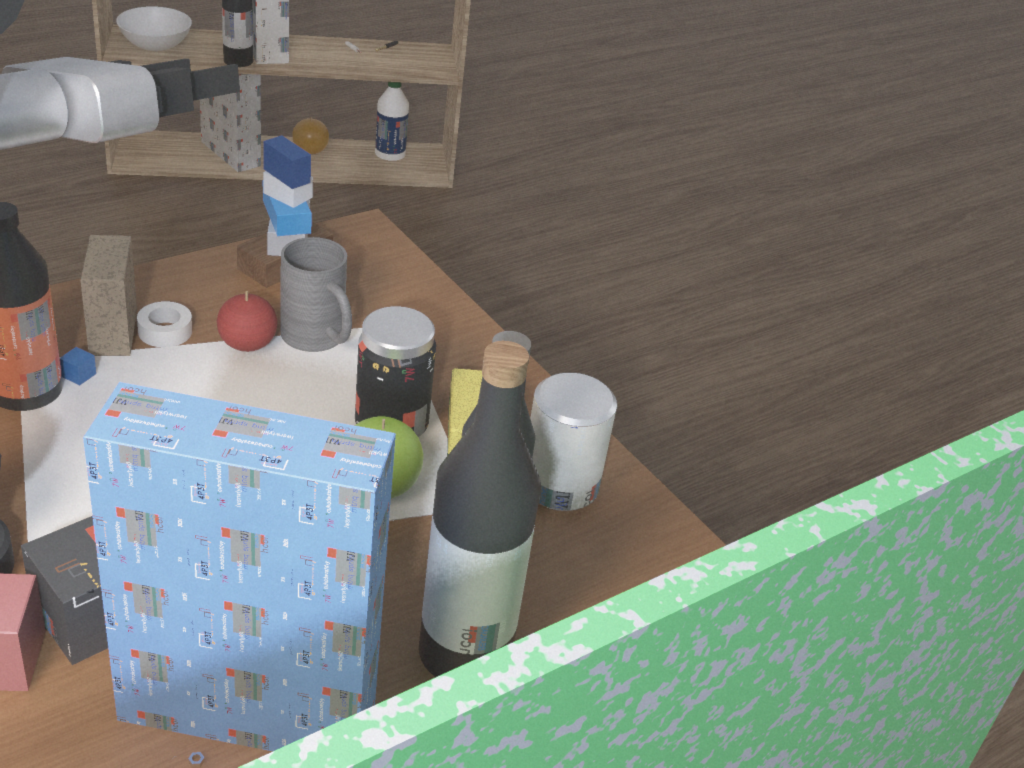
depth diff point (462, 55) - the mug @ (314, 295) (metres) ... 1.36
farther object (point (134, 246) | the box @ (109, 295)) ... point (134, 246)
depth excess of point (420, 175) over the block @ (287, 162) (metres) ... 1.49
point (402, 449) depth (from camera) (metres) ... 1.13
